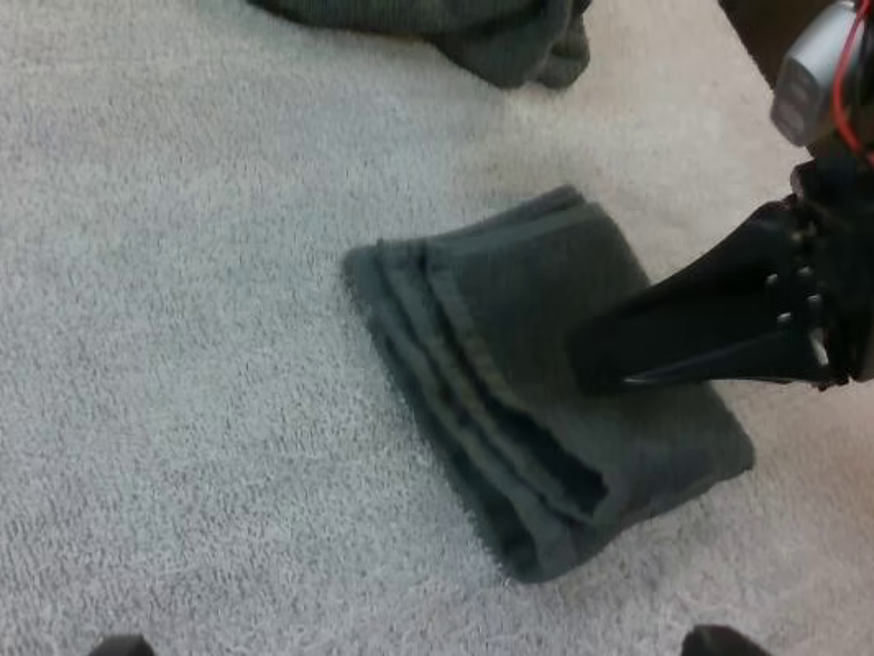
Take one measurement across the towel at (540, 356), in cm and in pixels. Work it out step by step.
Real size ≈ 13.6 cm
Endpoints: (467, 229), (635, 521)
Apparent size = sqrt((635 - 467)^2 + (521 - 229)^2) = 337 px
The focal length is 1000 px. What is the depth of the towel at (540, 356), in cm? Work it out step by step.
Depth = focal length * real size / apparent size = 1000 * 13.6 / 337 = 40.4 cm
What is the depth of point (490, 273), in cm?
40.0
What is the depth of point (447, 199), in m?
0.44
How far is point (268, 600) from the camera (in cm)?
32.5
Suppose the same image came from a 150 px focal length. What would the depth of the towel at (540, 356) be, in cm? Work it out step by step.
Depth = focal length * real size / apparent size = 150 * 13.6 / 337 = 6.1 cm
